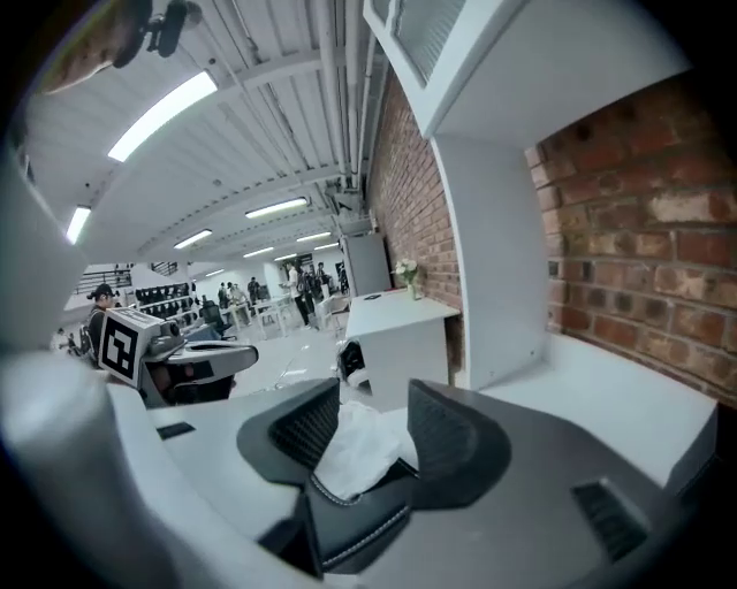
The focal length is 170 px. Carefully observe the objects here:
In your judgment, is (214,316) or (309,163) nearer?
(309,163)

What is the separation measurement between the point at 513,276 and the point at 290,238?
422.1 centimetres

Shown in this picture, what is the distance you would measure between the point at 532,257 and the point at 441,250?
2.114ft

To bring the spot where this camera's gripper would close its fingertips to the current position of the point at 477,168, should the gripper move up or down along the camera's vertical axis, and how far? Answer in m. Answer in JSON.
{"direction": "up", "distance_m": 0.281}

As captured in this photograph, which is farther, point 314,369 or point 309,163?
point 309,163

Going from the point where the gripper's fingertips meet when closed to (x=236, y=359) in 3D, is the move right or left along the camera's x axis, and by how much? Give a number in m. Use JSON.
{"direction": "left", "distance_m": 0.146}

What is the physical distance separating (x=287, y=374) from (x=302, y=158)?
2.963m

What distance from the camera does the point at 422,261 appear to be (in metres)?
1.210

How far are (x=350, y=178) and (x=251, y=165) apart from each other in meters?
1.492

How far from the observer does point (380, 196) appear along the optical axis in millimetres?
1988

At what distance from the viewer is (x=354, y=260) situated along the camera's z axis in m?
2.234

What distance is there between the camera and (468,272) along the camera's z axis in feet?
0.869

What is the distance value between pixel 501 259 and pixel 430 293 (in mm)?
939

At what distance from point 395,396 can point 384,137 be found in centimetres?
205.8

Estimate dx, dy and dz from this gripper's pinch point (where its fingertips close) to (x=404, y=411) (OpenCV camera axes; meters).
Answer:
(0.071, 0.172, 0.195)

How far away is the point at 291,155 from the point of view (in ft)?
6.240

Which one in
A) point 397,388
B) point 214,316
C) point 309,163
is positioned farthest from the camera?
point 214,316

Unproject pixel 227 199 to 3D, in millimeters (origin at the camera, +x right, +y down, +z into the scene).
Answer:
(-2570, -1722, 2328)

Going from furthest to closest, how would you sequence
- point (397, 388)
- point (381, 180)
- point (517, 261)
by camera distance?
point (381, 180), point (397, 388), point (517, 261)

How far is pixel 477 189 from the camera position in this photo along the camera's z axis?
0.808 feet

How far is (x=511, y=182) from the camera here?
24.8cm

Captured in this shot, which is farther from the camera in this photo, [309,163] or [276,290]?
[276,290]

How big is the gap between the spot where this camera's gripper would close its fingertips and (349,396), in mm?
1528

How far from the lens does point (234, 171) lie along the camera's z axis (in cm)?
179.7

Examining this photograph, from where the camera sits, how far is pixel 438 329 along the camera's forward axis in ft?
2.780

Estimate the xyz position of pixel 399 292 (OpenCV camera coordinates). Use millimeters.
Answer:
(261, -34, 1674)

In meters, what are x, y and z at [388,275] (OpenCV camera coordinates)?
(0.219, -0.276, 2.289)
